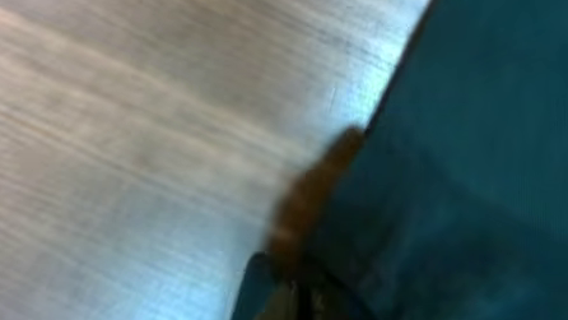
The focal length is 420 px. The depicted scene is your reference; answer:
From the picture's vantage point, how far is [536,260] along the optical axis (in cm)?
15.0

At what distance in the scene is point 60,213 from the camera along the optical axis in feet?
0.516

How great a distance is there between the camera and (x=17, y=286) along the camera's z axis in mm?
163

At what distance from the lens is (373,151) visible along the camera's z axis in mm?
146

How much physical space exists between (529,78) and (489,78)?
0.046 ft

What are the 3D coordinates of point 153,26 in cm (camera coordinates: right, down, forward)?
(-4.5, -4.6, 14.4)

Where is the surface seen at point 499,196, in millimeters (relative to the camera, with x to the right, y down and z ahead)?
(78, 13, 146)

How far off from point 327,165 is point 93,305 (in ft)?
0.345

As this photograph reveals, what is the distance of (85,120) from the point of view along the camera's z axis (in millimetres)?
151

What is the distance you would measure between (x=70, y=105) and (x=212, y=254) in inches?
2.90

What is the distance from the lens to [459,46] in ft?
0.453

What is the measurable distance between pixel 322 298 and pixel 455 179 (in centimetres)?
8.6

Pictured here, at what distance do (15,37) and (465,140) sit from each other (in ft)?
0.527

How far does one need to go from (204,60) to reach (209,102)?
0.57 inches

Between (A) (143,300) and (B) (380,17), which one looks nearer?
(B) (380,17)

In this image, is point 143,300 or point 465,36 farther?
point 143,300

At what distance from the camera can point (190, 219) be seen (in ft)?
0.511

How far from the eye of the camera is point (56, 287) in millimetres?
163

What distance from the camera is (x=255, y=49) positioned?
14.4cm

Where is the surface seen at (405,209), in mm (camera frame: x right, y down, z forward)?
(45, 18, 150)
